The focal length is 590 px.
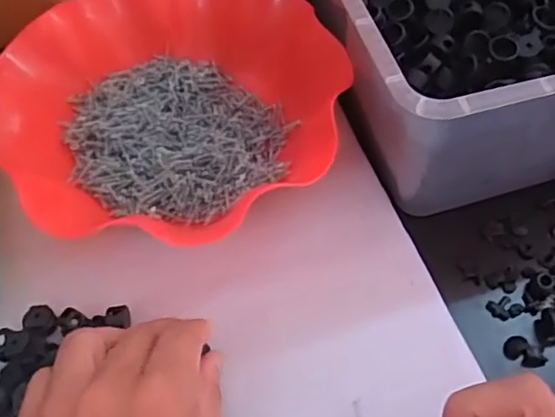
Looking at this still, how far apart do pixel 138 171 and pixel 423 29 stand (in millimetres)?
203

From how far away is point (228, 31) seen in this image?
447 mm

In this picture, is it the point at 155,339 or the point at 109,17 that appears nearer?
the point at 155,339

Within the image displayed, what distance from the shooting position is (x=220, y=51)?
454 millimetres

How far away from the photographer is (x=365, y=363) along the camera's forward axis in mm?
334

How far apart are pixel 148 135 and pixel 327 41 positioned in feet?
0.45

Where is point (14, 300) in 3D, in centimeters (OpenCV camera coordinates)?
(-15.0, 5.3, 36.2)

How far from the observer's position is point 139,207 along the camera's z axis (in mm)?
382

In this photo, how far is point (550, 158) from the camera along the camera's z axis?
1.224 ft

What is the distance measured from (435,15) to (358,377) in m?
0.22

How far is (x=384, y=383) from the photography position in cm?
32.4

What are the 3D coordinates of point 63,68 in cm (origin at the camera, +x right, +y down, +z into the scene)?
(-14.9, -10.0, 43.0)

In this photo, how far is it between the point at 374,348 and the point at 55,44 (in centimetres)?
30.3

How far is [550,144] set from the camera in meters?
0.35

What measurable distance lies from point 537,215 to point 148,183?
10.45 inches

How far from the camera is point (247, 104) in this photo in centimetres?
43.9

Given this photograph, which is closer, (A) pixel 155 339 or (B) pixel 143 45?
(A) pixel 155 339

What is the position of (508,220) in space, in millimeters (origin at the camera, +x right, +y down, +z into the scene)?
(159, 8, 389)

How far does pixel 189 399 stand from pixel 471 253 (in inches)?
8.41

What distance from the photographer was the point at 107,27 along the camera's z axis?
17.35 inches
